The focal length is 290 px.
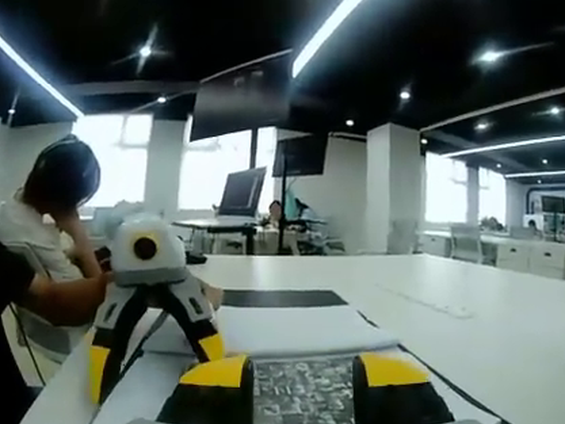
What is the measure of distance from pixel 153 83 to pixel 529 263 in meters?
5.163

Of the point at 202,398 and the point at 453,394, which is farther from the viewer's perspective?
the point at 453,394

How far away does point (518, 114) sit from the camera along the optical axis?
328.7 centimetres

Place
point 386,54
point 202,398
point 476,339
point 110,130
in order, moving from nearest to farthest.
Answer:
point 202,398
point 476,339
point 386,54
point 110,130

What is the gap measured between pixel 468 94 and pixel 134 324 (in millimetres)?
4569

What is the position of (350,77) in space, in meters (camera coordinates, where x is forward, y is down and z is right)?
(3.579, -1.871, 0.908)

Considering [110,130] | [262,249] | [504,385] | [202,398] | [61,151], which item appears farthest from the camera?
[110,130]

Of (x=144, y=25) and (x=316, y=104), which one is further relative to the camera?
(x=316, y=104)

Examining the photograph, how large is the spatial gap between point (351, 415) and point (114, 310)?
0.729ft

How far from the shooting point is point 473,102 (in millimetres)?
3454

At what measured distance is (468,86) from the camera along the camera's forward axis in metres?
3.109

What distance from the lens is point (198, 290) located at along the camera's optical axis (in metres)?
0.271

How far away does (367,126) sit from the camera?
16.419 feet

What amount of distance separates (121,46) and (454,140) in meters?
5.909

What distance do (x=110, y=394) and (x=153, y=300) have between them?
0.374 ft

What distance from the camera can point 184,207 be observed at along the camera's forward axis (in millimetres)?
4722

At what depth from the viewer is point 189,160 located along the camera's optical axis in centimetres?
478.3

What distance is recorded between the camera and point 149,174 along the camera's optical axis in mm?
4602

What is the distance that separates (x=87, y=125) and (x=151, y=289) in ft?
18.313

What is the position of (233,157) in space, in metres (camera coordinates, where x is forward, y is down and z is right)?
(4.940, -0.955, -0.864)

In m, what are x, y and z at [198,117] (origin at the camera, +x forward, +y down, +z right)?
(1.387, -0.493, -0.440)

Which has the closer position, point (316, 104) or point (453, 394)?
point (453, 394)

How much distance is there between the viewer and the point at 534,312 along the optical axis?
35.9cm
